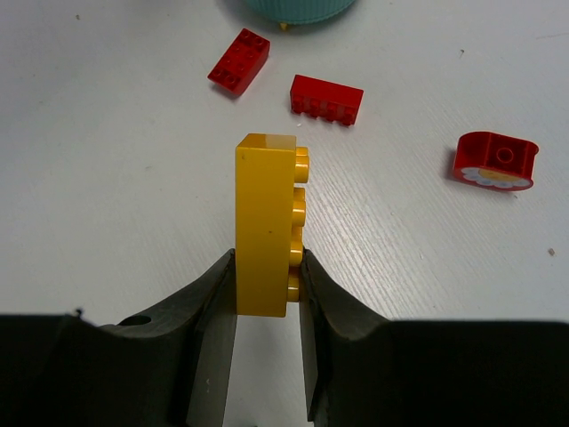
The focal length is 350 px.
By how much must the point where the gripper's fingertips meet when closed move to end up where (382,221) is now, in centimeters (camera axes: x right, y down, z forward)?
(9.5, -1.4, 16.5)

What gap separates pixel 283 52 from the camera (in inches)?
13.96

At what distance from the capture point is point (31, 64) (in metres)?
0.37

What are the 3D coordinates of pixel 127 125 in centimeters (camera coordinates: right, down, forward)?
(-15.9, -9.4, 34.9)

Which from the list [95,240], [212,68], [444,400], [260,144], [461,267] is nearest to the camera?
[444,400]

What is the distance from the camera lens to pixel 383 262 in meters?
0.31

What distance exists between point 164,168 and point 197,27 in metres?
0.16

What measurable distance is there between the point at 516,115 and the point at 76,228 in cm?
43.3

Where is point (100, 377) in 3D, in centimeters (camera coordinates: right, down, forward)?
(-2.1, 1.8, 4.0)

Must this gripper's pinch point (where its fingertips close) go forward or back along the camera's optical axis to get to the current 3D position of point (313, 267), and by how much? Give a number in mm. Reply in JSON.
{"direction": "back", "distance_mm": 28}

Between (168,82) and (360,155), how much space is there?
0.686ft

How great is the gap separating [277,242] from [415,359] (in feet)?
0.30

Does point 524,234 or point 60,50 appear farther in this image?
point 60,50

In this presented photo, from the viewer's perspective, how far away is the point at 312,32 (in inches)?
14.06

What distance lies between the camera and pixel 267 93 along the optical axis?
347 millimetres

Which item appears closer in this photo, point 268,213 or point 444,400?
point 444,400

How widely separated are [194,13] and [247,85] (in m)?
0.11

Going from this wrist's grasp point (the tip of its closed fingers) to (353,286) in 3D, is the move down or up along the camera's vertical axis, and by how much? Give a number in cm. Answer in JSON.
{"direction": "down", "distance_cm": 4.3}

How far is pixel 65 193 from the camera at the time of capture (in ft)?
1.11

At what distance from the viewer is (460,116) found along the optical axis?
33.0cm

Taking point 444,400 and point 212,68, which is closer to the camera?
point 444,400

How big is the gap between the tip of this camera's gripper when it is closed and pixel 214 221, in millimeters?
185

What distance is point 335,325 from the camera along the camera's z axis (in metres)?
0.07

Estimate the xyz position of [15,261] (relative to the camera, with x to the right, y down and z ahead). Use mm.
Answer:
(-257, 41, 328)

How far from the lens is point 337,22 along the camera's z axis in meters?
0.36

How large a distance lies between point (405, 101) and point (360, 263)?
0.536 feet

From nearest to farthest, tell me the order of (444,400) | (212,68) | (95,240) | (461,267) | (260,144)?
1. (444,400)
2. (260,144)
3. (461,267)
4. (95,240)
5. (212,68)
